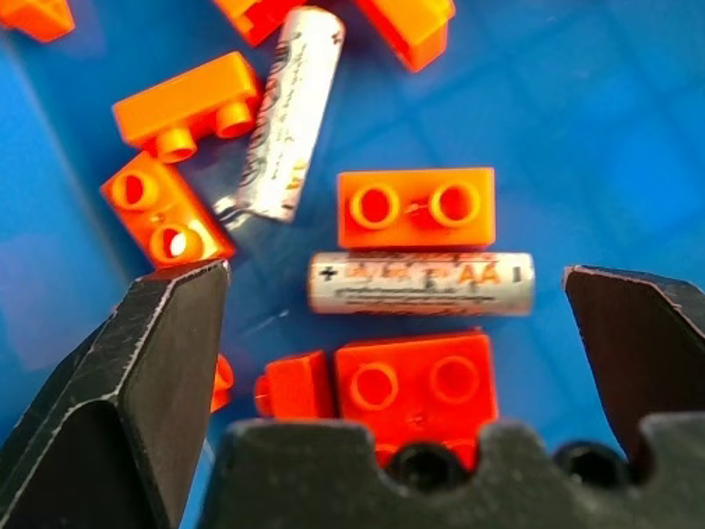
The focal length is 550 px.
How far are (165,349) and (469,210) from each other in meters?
0.062

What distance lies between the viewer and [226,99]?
119 mm

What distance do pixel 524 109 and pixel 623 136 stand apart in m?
0.023

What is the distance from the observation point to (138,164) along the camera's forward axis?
125mm

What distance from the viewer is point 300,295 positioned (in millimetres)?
129

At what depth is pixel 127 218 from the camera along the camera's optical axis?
0.125 meters

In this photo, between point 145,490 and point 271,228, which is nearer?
point 145,490

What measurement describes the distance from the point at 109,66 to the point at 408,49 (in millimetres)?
75

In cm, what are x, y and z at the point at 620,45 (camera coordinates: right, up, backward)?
(6.0, 4.9, -12.3)

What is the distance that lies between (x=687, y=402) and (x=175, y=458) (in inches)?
2.64

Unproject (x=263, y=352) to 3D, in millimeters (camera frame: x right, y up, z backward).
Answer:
(-21, -21, -129)

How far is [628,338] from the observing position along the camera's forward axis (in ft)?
0.272

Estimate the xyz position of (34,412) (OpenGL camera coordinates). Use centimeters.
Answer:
(-3.4, -1.6, -6.0)

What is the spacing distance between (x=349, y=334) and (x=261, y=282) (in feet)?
0.079

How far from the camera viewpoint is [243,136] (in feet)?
0.436

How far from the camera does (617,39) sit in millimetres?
123

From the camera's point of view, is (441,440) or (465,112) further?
(465,112)

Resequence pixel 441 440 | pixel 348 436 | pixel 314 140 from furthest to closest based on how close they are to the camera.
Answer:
pixel 314 140
pixel 441 440
pixel 348 436

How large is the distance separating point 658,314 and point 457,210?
44 mm

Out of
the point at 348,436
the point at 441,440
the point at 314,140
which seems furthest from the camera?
the point at 314,140

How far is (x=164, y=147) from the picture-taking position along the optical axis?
0.402 ft

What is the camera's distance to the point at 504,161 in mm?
125

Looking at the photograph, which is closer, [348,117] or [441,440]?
[441,440]
